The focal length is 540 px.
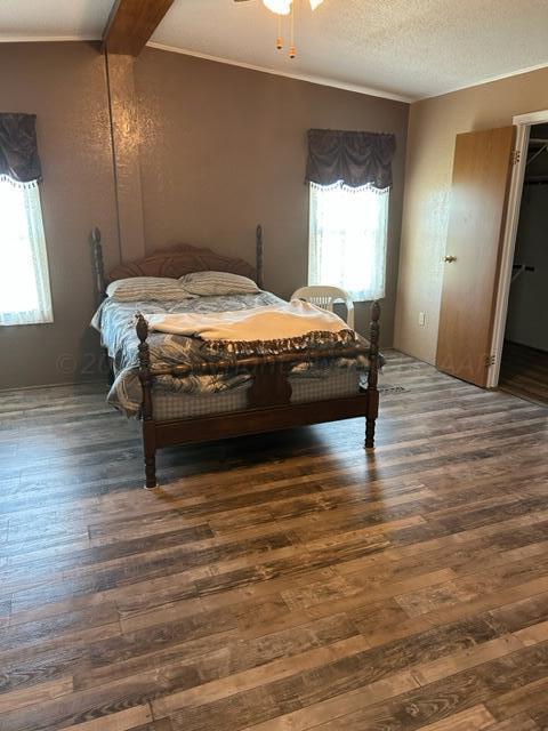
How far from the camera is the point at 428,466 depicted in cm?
306

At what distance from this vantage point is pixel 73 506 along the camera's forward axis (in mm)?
2650

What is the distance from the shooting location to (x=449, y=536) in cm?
243

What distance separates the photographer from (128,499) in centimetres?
272

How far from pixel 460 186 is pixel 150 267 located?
2589mm

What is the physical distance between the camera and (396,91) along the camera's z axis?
4.72 metres

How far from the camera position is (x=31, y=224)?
4.09 meters

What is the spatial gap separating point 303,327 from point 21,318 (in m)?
2.46

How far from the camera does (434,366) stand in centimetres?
495

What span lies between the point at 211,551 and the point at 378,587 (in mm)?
713

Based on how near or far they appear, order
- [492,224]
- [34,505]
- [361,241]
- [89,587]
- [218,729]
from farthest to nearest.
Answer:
[361,241]
[492,224]
[34,505]
[89,587]
[218,729]

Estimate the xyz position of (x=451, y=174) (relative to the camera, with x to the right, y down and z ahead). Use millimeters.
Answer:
(1509, -1626, 4574)

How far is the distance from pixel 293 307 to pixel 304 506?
1277 millimetres

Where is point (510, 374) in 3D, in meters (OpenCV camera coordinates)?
(2.09, 0.08, 4.76)

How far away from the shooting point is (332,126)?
4.72 meters

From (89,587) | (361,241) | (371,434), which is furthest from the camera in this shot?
(361,241)

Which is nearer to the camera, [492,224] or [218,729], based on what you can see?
[218,729]

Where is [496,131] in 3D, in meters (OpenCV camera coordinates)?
(1.63, -1.71, 3.95)

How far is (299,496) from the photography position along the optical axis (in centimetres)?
274

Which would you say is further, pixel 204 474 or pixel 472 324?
pixel 472 324

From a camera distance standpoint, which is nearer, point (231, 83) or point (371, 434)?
point (371, 434)

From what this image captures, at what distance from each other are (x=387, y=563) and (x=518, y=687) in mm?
657

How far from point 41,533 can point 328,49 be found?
11.8 feet
